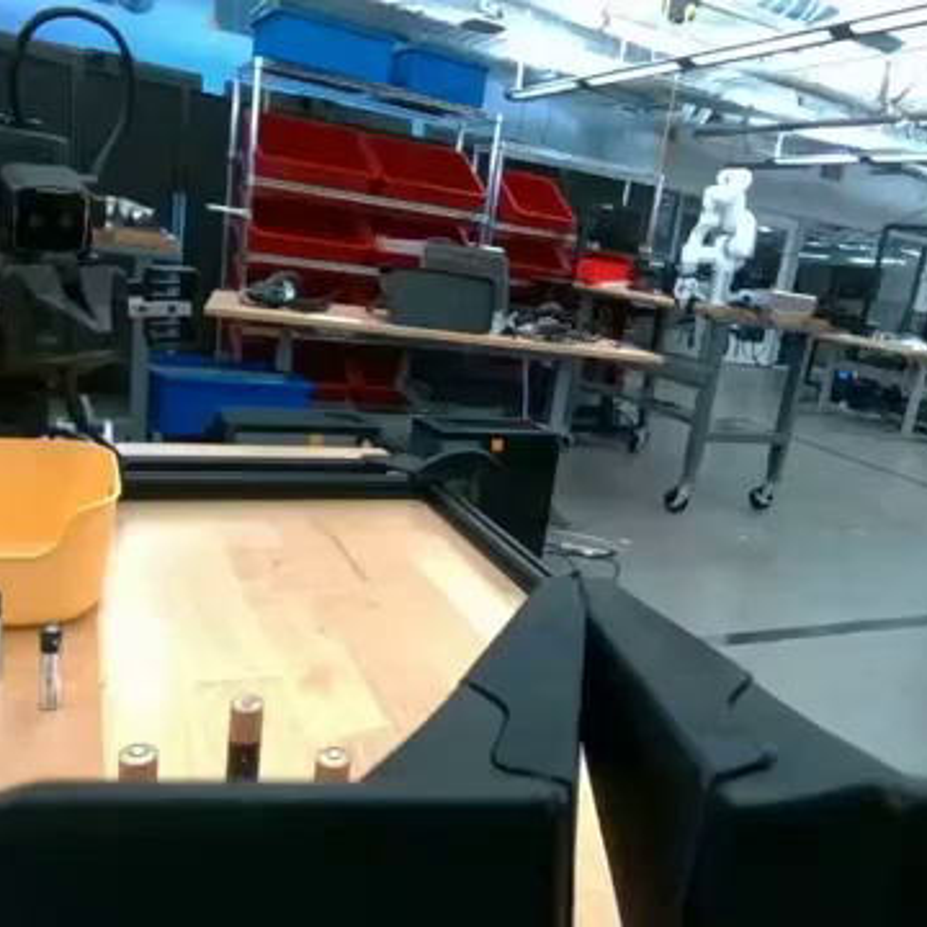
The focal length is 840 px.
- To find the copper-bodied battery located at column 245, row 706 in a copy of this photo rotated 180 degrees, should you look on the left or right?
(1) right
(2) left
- 1
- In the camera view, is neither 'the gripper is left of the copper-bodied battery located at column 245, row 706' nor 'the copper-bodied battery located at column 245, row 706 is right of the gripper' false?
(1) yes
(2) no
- 2
